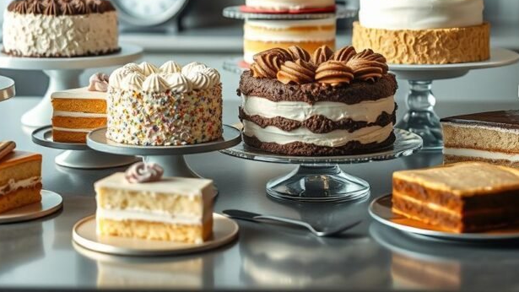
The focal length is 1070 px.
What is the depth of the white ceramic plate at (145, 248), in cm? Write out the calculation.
Edge pixels: (71, 236), (238, 233)
Physical size ≈ 22.4 cm
Apparent size = √((238 − 71)² + (236 − 233)²) = 167 px
Distance from the camera = focal length × physical size / apparent size = 1070 × 22.4 / 167 = 143.5 cm
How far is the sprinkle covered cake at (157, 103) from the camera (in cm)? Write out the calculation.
Edge pixels: (106, 103), (222, 103)
Physical size ≈ 17.7 cm
Apparent size = 222 − 106 = 116 px
Distance from the camera = focal length × physical size / apparent size = 1070 × 17.7 / 116 = 163.3 cm
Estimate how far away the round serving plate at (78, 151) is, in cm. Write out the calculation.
Edge pixels: (33, 131), (127, 165)
Physical size ≈ 18.4 cm
Apparent size = √((127 − 33)² + (165 − 131)²) = 100 px
Distance from the camera = focal length × physical size / apparent size = 1070 × 18.4 / 100 = 196.9 cm
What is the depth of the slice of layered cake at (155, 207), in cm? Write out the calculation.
Edge pixels: (95, 198), (214, 205)
Physical size ≈ 16.2 cm
Apparent size = √((214 − 95)² + (205 − 198)²) = 119 px
Distance from the camera = focal length × physical size / apparent size = 1070 × 16.2 / 119 = 145.7 cm
